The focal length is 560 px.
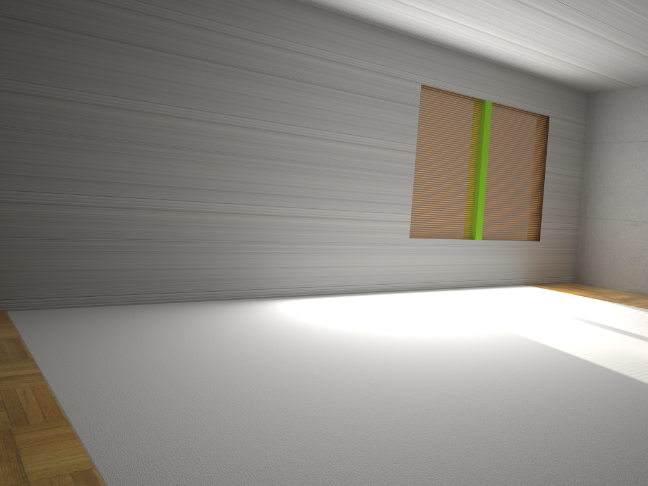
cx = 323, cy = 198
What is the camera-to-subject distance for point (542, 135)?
892 cm

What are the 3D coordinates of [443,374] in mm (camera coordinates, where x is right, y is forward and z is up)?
(786, 3666, -1158)

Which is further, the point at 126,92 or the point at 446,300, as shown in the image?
the point at 446,300

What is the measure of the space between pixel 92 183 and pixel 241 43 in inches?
77.7

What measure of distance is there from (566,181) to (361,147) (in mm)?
4288

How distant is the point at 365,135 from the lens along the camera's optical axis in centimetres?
651

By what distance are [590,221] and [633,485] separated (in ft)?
24.5

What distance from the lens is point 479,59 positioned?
7615 mm

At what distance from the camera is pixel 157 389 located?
302 cm

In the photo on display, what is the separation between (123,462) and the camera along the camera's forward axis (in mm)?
2205

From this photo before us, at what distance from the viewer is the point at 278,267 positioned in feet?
19.4

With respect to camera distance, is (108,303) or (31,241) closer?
(31,241)

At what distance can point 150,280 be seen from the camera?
512cm

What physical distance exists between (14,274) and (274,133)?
270 centimetres

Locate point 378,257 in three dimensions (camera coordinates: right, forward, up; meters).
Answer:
(0.65, 6.72, -0.72)

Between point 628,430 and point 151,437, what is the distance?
2412mm

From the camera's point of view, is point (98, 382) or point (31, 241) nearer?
point (98, 382)

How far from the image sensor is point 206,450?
237cm

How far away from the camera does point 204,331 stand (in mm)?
4311

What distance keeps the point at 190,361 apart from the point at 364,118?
12.4 ft

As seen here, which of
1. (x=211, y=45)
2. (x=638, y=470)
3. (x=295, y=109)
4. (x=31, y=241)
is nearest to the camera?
(x=638, y=470)

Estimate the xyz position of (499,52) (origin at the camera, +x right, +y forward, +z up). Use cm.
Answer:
(228, 725, 189)

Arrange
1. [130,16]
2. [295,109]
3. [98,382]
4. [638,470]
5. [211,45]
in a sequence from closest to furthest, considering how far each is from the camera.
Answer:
1. [638,470]
2. [98,382]
3. [130,16]
4. [211,45]
5. [295,109]
